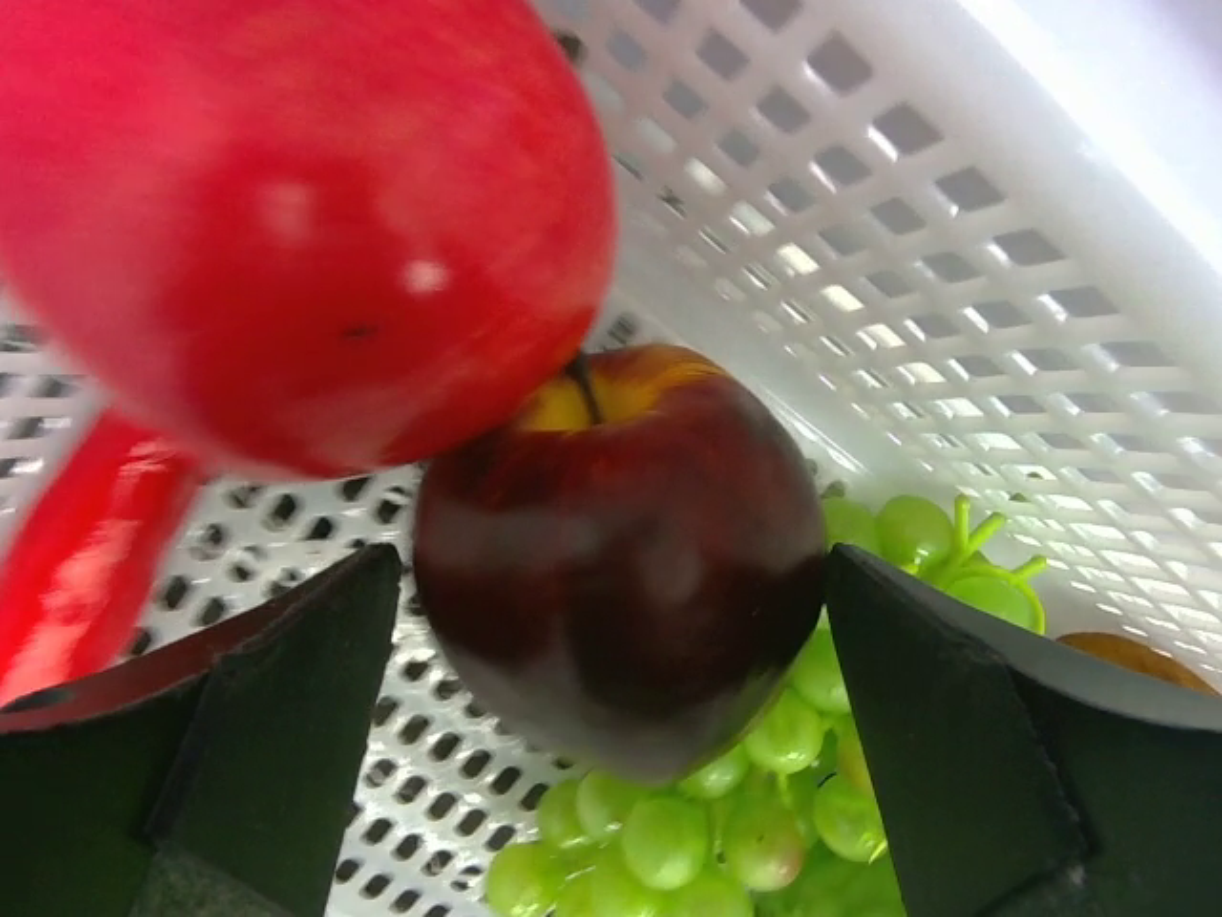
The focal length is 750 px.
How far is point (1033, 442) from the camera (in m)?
0.13
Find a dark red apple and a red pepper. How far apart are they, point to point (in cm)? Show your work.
Dark red apple: pixel (621, 575), depth ≈ 10.7 cm
Red pepper: pixel (86, 575), depth ≈ 13.8 cm
Offset across the image ≈ 10.0 cm
Depth offset = 13.8 − 10.7 = 3.1 cm
Straight-line distance = √(offset across the image² + depth offset²) = √(10.0² + 3.1²) = 10.5 cm
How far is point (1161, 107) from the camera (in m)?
0.07
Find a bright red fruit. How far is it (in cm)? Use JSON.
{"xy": [289, 213], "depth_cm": 7.6}
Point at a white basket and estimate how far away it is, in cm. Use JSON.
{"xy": [993, 251], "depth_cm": 9.1}
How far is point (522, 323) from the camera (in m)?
0.09
